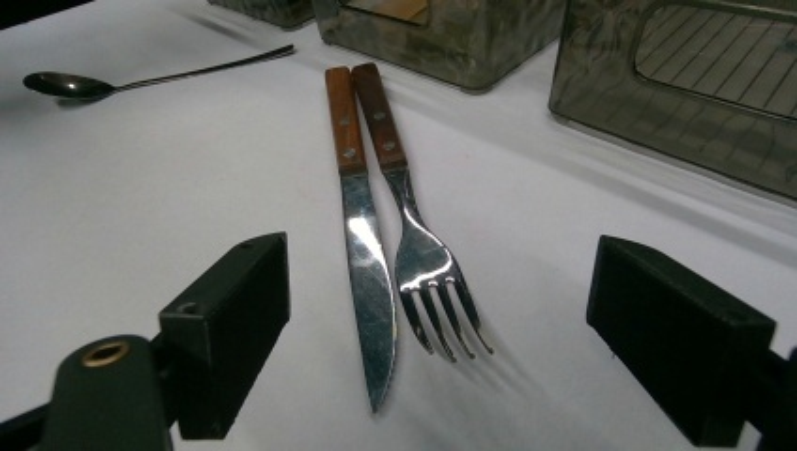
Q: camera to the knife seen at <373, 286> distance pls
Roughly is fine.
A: approximately 15 centimetres
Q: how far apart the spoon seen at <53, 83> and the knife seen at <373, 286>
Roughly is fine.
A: approximately 29 centimetres
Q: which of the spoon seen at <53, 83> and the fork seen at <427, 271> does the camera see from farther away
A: the spoon
